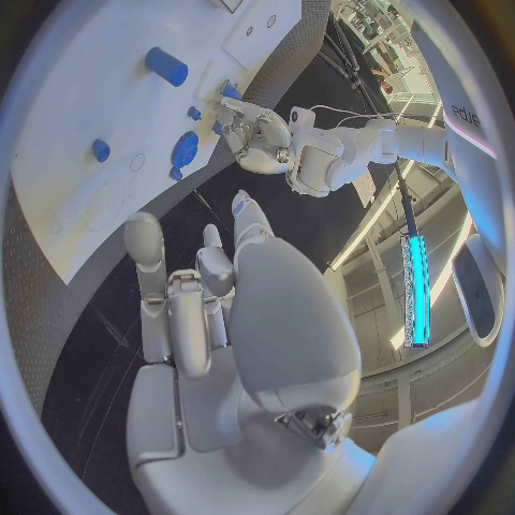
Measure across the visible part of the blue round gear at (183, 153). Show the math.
Actual span ≈ 6.0 cm
Edges: (176, 168), (194, 132)
Span in pixels = sqrt((194 - 176)^2 + (168 - 132)^2) = 40 px
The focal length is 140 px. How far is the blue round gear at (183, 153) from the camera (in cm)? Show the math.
Distance from the camera = focal length * actual span / span in pixels = 140 * 6.0 / 40 = 21.0 cm
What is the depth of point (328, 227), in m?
1.127
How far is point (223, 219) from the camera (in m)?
1.101
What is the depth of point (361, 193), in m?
0.993
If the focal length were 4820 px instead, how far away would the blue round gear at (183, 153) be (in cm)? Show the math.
Distance from the camera = focal length * actual span / span in pixels = 4820 * 6.0 / 40 = 723.0 cm
